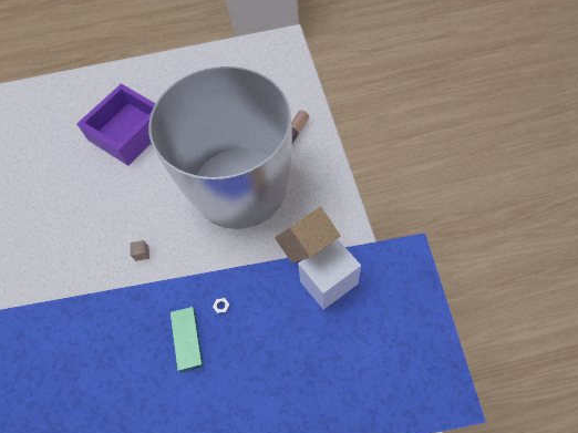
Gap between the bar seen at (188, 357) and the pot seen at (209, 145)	12.7 cm
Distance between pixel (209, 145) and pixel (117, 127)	16.9 cm
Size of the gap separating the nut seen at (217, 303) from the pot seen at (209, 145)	10.9 cm
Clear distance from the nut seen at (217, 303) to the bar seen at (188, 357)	2.6 cm
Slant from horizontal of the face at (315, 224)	25°
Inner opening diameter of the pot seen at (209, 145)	17.2 cm
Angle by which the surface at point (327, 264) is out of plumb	90°
